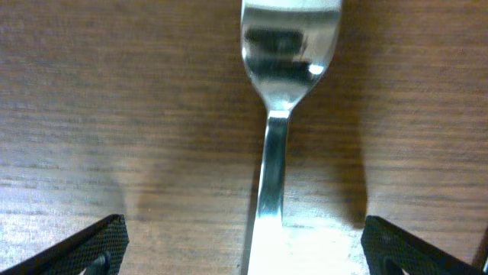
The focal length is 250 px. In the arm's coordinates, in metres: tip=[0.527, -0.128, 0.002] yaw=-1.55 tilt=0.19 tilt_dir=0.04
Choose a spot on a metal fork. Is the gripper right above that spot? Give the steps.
Metal fork: pixel (288, 27)
Going straight down, the gripper lands at: (241, 218)
Gap right in the picture ≈ 0.013 m
Gap up in the picture ≈ 0.070 m
Picture right, in the arm's axes = (cos(yaw), sin(yaw)) = (cos(-1.55), sin(-1.55)) = (0.021, -1.000)
Picture up, in the arm's axes = (-sin(yaw), cos(yaw)) = (1.000, 0.021)
Move = gap right · picture right + gap up · picture up = 0.013 · (0.021, -1.000) + 0.070 · (1.000, 0.021) = (0.070, -0.012) m
New position = tip + move = (0.527, -0.128) + (0.070, -0.012) = (0.597, -0.140) m
Length of the move = √(0.070² + (-0.012)²) = 0.071 m
Lined up (within 0.02 m)? 0.071 ≥ 0.02, so no
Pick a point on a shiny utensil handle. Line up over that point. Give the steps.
Shiny utensil handle: pixel (267, 244)
Going straight down, the gripper lands at: (241, 218)
Gap right in the picture ≈ 0.012 m
Gap up in the picture ≈ -0.012 m
Picture right, in the arm's axes = (cos(yaw), sin(yaw)) = (cos(-1.55), sin(-1.55)) = (0.021, -1.000)
Picture up, in the arm's axes = (-sin(yaw), cos(yaw)) = (1.000, 0.021)
Move = gap right · picture right + gap up · picture up = 0.012 · (0.021, -1.000) + (-0.012) · (1.000, 0.021) = (-0.012, -0.012) m
New position = tip + move = (0.527, -0.128) + (-0.012, -0.012) = (0.515, -0.140) m
Length of the move = √((-0.012)² + (-0.012)²) = 0.017 m
Lined up already (within 0.02 m)? 0.017 < 0.02, so yes
